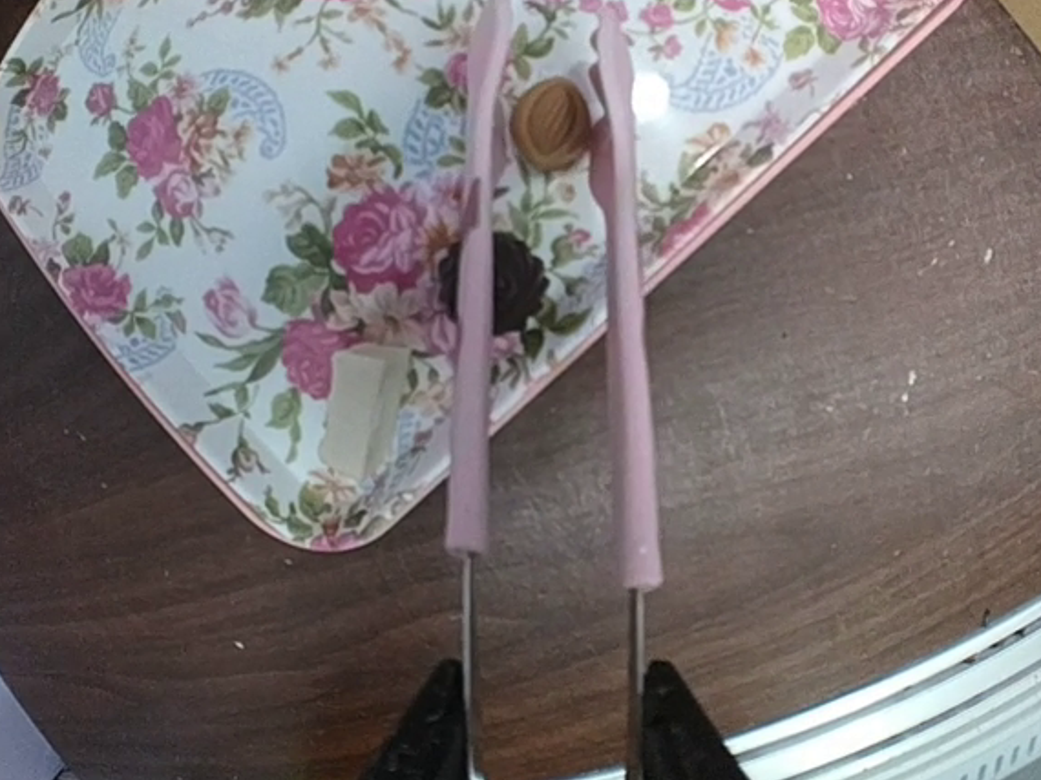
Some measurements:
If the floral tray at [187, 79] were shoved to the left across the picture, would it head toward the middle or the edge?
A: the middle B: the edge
B

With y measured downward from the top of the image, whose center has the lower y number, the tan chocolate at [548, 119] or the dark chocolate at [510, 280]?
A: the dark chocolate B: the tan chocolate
B

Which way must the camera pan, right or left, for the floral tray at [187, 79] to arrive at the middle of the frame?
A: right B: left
B

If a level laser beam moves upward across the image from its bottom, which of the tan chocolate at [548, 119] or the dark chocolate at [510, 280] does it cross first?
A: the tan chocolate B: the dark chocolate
B

